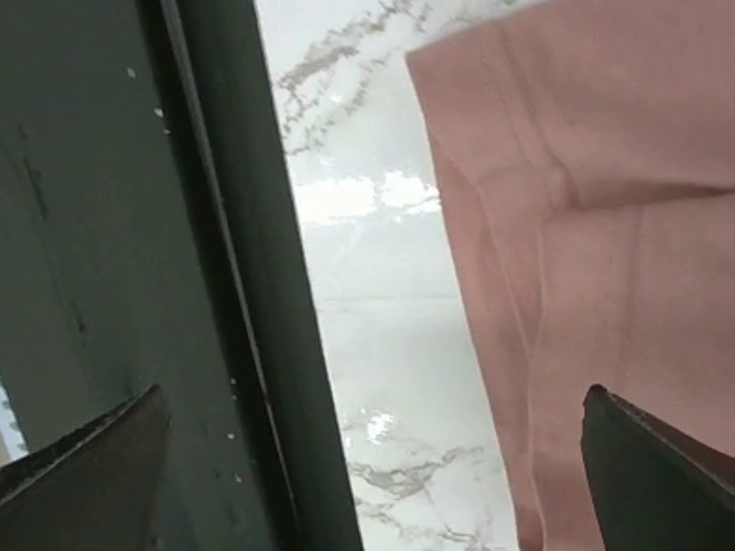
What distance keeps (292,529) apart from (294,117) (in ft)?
0.557

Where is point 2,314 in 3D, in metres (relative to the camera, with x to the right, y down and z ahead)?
(-0.149, 0.016, 0.301)

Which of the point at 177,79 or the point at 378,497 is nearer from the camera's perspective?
the point at 177,79

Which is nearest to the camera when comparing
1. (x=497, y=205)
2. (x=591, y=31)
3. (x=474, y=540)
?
(x=591, y=31)

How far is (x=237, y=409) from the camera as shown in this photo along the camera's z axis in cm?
28.0

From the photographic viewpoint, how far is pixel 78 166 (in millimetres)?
262

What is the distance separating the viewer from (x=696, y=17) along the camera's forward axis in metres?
0.184

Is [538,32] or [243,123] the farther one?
[243,123]

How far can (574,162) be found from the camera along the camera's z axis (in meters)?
0.207

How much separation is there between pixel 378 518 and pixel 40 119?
190mm

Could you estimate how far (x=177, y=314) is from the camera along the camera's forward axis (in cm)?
27.2

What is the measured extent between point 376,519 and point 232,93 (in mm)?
164

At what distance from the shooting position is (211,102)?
242mm

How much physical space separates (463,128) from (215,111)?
8.3cm

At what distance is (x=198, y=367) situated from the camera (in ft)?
0.913

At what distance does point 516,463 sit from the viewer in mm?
248

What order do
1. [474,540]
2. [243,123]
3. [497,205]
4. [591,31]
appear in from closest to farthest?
1. [591,31]
2. [497,205]
3. [243,123]
4. [474,540]

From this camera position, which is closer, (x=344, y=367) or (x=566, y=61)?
(x=566, y=61)

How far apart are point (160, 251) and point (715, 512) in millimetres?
214

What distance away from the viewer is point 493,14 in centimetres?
20.0

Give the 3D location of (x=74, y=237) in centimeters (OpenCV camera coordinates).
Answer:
(-10.8, -1.4, 27.3)

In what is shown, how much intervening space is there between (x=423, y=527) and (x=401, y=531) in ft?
0.033

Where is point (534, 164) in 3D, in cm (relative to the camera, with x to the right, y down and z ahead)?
(4.8, -3.2, 21.0)
